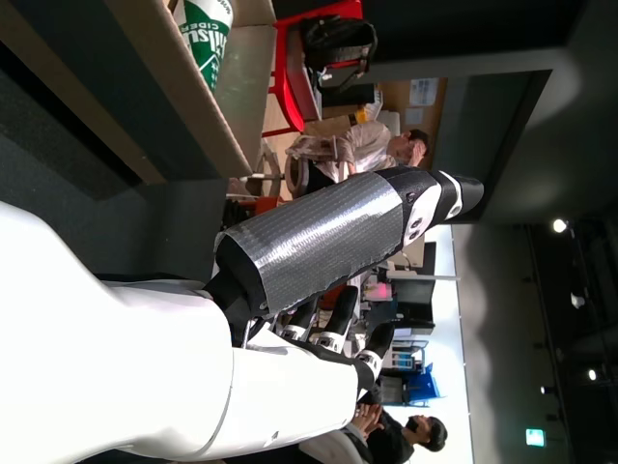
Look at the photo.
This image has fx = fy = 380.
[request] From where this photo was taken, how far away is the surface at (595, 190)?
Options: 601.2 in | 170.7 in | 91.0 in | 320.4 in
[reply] 170.7 in
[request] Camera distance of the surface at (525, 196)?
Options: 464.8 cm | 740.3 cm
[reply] 464.8 cm
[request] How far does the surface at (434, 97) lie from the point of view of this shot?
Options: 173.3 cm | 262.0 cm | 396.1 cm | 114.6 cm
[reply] 396.1 cm
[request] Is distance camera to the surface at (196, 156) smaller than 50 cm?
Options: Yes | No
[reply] Yes
